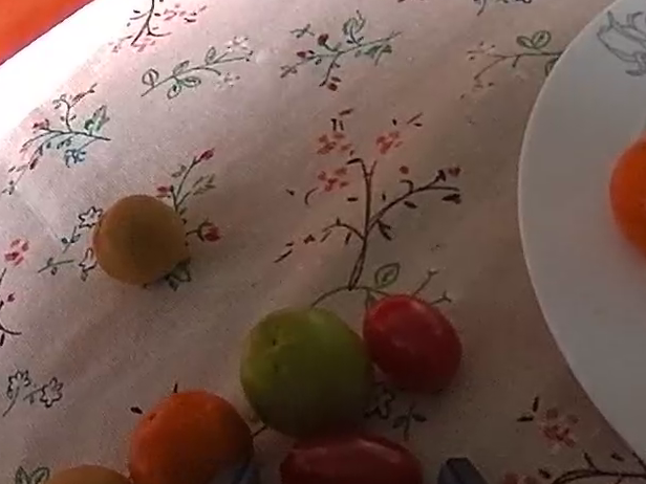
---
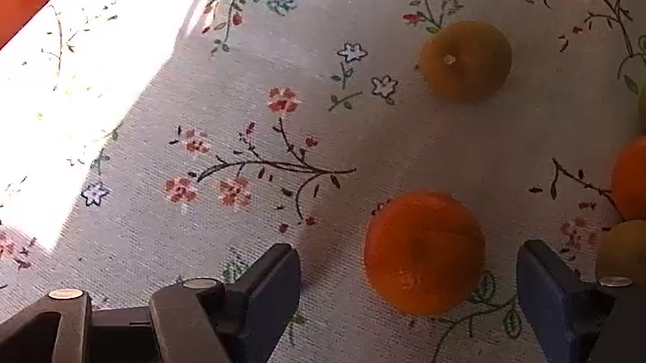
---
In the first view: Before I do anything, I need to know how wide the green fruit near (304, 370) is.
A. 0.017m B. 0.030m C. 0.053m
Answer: B.
